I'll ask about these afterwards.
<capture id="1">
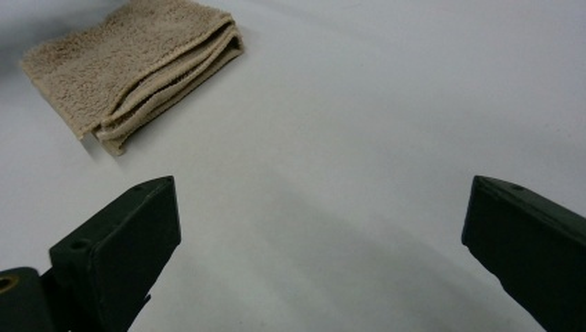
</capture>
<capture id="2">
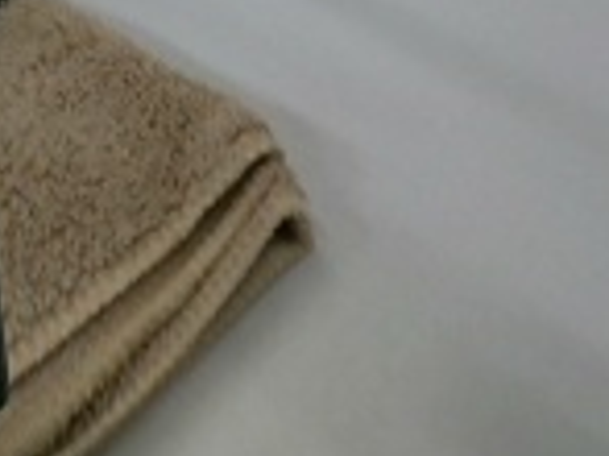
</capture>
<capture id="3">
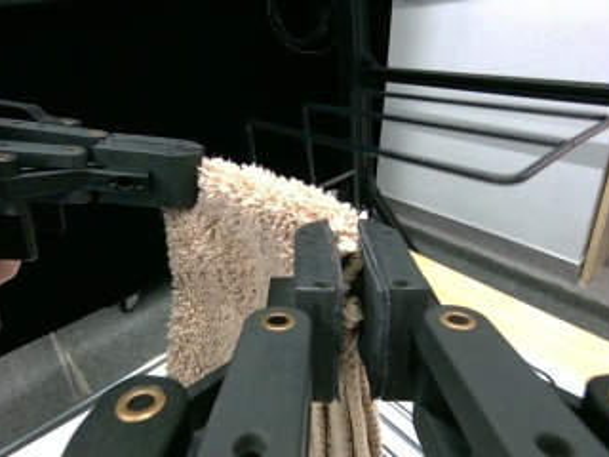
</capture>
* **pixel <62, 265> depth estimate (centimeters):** 128.6
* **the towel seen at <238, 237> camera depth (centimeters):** 16.0
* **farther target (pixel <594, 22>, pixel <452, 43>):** pixel <452, 43>
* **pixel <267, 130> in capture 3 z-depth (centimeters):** 144.7
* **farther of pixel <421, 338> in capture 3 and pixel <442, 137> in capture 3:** pixel <442, 137> in capture 3
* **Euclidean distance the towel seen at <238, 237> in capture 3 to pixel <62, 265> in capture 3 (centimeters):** 134.8
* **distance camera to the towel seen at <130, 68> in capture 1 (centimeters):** 19.9
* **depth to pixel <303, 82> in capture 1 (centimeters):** 19.4
